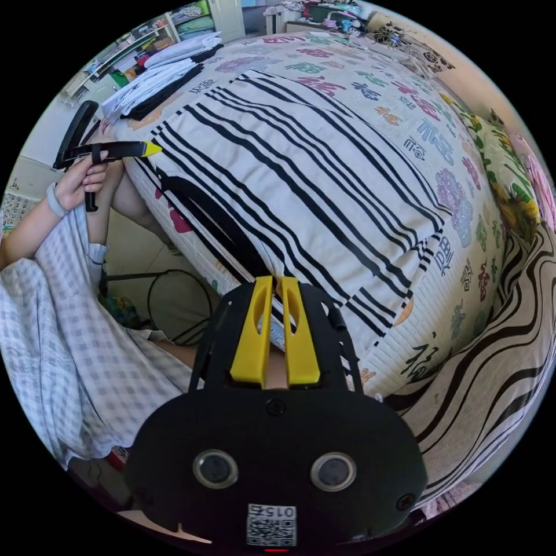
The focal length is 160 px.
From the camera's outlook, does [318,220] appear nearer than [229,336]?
No

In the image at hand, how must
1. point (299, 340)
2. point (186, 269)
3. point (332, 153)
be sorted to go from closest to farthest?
1. point (299, 340)
2. point (332, 153)
3. point (186, 269)

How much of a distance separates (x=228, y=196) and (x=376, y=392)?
47.9 centimetres

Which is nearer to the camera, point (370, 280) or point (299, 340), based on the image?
point (299, 340)

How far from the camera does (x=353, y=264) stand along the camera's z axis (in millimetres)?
234

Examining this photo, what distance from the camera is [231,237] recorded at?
0.777ft

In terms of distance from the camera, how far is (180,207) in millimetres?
239

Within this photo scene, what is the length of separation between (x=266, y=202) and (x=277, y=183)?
0.038 m

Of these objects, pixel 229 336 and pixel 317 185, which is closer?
pixel 229 336

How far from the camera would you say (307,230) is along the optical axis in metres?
0.236

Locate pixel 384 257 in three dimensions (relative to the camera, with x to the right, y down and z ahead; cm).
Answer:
(17.1, -4.2, 23.2)

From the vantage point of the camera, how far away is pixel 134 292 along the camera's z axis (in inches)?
31.82

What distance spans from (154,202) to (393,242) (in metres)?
0.450

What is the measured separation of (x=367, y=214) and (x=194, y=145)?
13.78 inches

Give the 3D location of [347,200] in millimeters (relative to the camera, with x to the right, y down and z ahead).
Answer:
(111, -133, 232)

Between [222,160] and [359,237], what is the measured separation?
26.8cm

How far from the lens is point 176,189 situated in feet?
0.767

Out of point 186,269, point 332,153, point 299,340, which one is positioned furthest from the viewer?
point 186,269

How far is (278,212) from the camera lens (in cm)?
23.5

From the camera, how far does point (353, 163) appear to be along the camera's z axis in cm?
22.9

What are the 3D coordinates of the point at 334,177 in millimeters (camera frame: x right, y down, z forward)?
(92, -175, 229)

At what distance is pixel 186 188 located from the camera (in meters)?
0.232

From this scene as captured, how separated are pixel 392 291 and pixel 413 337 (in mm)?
136
